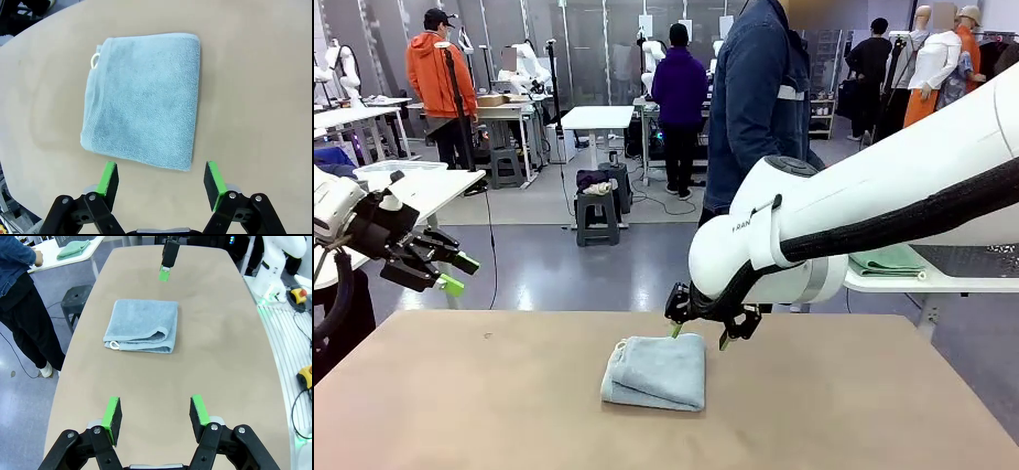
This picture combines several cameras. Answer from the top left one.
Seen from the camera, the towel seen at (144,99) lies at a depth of 26.8 cm.
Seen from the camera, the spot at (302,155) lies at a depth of 20.5 cm.
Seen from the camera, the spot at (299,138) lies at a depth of 20.4 cm.
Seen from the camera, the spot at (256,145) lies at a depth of 22.8 cm.
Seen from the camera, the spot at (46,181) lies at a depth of 38.6 cm.
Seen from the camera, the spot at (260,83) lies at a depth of 21.5 cm.
